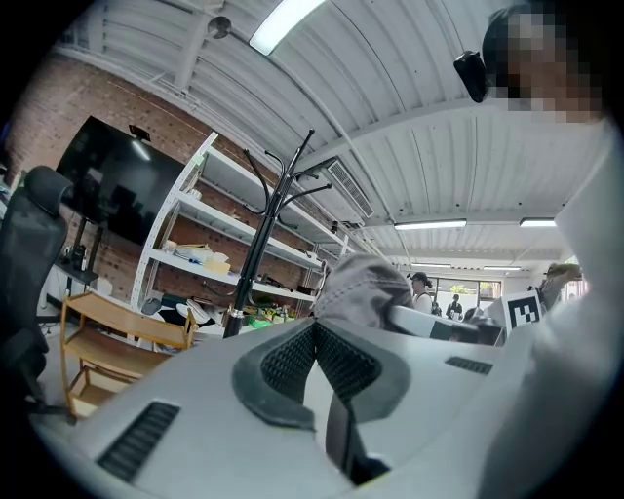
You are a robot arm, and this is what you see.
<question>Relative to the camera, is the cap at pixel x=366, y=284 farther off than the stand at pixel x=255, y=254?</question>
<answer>no</answer>
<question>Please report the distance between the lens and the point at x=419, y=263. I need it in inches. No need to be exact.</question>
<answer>166</answer>
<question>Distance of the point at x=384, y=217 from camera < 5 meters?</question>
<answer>yes</answer>
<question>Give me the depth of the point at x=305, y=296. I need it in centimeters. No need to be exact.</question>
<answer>156</answer>
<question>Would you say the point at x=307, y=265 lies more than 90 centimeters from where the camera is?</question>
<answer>yes</answer>
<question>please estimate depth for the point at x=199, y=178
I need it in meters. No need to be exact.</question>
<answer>1.28</answer>
